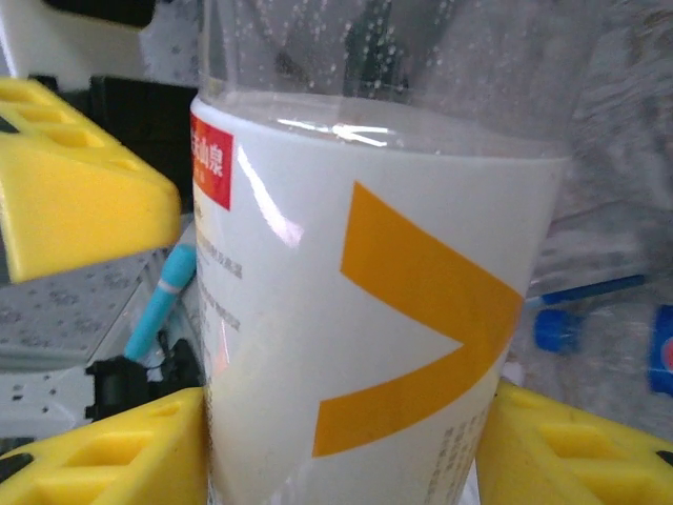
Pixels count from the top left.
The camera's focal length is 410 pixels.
1. Is the spot at <342, 250> at less than 99 mm from the camera? Write 1 for yes and 0 for no.
1
2. I'd like the distance from the camera to the spot at <279, 443>. Give it in mm. Number only.
67
3. From where this photo was taken, how far away is the spot at <513, 348>? Give it in mm. Number only.
330
4. Guess how far the spot at <517, 360> is from the lens. Give it in mm. Number only.
325
